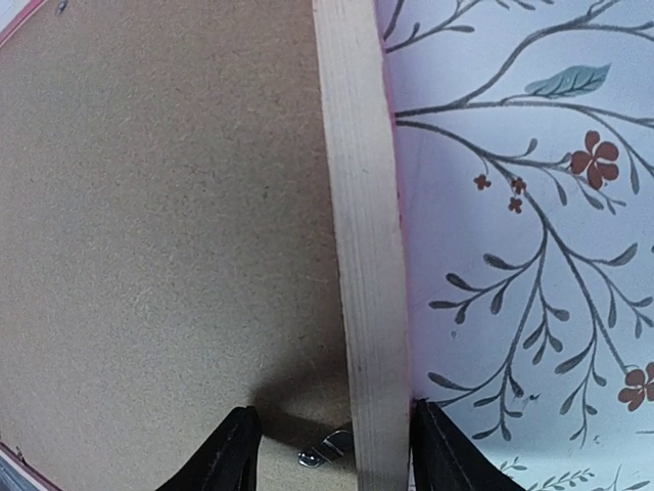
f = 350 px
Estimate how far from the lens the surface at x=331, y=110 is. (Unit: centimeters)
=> About 8.5 cm.
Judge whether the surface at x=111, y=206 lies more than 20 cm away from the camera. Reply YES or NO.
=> NO.
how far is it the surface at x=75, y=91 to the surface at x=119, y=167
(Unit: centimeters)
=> About 4.4 cm.
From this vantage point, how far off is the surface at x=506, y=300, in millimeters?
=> About 85 mm.
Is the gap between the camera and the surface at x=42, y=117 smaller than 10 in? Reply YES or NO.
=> YES.
